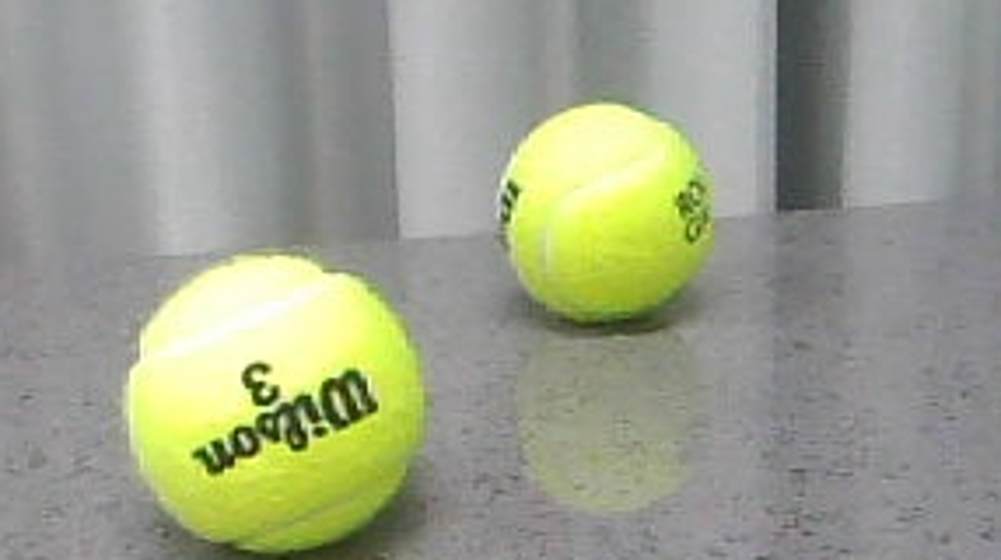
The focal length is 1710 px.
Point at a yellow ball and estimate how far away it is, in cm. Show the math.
Pixel: (274, 397)
Endpoints: (136, 361), (414, 448)
Size in pixels = sqrt((414 - 136)^2 + (448 - 361)^2) = 291 px
Actual size ≈ 6.5 cm
Depth = focal length * actual size / size in pixels = 1710 * 6.5 / 291 = 38.2 cm
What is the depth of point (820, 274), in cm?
59.0
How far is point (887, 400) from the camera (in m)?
0.47
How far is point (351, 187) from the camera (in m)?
0.69
